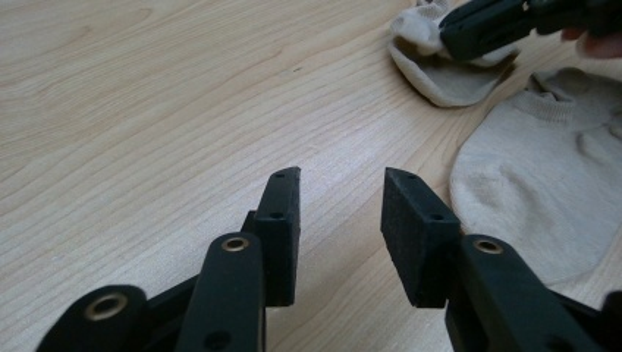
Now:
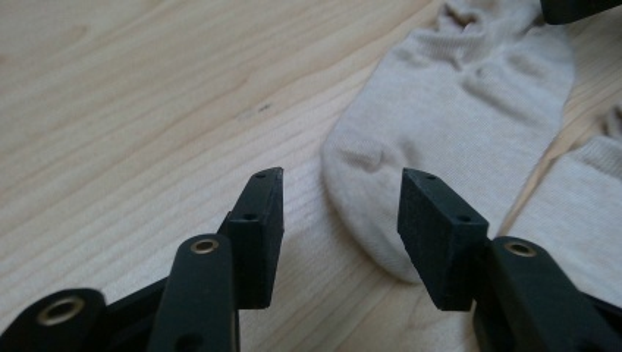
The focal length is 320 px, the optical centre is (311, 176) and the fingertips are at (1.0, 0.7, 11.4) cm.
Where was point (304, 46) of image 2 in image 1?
[321, 31]
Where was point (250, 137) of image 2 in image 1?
[289, 87]
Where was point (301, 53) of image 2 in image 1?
[319, 35]
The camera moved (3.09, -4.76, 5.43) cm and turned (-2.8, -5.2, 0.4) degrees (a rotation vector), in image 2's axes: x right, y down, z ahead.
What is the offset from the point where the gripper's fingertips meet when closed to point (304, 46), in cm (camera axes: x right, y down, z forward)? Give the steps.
In image 1: (321, 31)
Lens distortion: small
With the camera's turn undone = (321, 31) rotated by (2.8, 5.2, -0.4) degrees = (350, 10)
Parallax in x = 350 - 304 = 46 px
Pixels from centre = 350 - 311 = 39 px
Depth = (focal length * move right - pixels from centre * move ahead) / parallax = (320 * 3.09 - 39 * 5.43) / 46 = (988.8 - 211.77) / 46 = 777.03 / 46 = 16.9 cm
Right of the camera = (x - centre x) * depth / focal length = (304 - 311) * 16.9 / 320 = -0.4 cm
Down from the camera = (y - centre y) * depth / focal length = (46 - 176) * 16.9 / 320 = -6.9 cm
From the fingertips = (right, down, depth) - fingertips = (-0.4, -6.9, 16.9) - (1.0, 0.7, 11.4) = (-1.4, -7.6, 5.5) cm
Between the fingers? no
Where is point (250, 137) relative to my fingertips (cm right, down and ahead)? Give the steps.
In image 1: (289, 87)
Lens distortion: small
With the camera's turn undone = (289, 87) rotated by (2.8, 5.2, -0.4) degrees = (317, 70)
Parallax in x = 317 - 250 = 67 px
Pixels from centre = 317 - 311 = 6 px
Depth = (focal length * move right - pixels from centre * move ahead) / parallax = (320 * 3.09 - 6 * 5.43) / 67 = (988.8 - 32.58) / 67 = 956.22 / 67 = 14.3 cm
Right of the camera = (x - centre x) * depth / focal length = (250 - 311) * 14.3 / 320 = -2.7 cm
Down from the camera = (y - centre y) * depth / focal length = (137 - 176) * 14.3 / 320 = -1.7 cm
From the fingertips = (right, down, depth) - fingertips = (-2.7, -1.7, 14.3) - (1.0, 0.7, 11.4) = (-3.7, -2.4, 2.9) cm
Between the fingers? no
